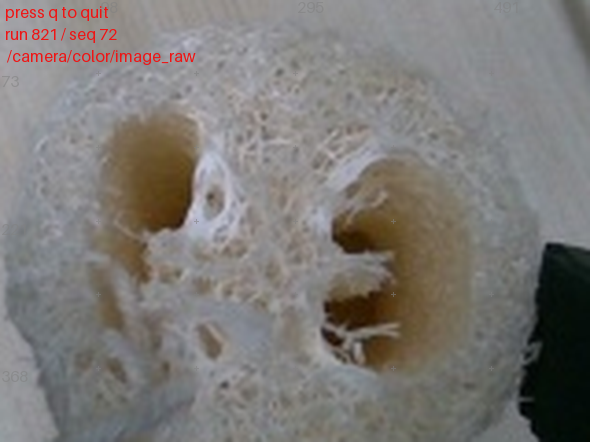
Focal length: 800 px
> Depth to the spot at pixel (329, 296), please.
9.5 centimetres.
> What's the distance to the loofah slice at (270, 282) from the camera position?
9.2 centimetres.
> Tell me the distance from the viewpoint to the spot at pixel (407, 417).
9.1 centimetres.
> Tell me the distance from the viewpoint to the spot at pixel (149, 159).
9.5 centimetres.
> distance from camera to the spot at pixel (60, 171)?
8.9 centimetres.
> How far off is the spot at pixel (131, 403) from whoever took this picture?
8.3 centimetres.
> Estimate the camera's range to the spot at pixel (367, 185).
9.9 centimetres.
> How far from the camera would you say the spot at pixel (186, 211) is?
10.0 centimetres.
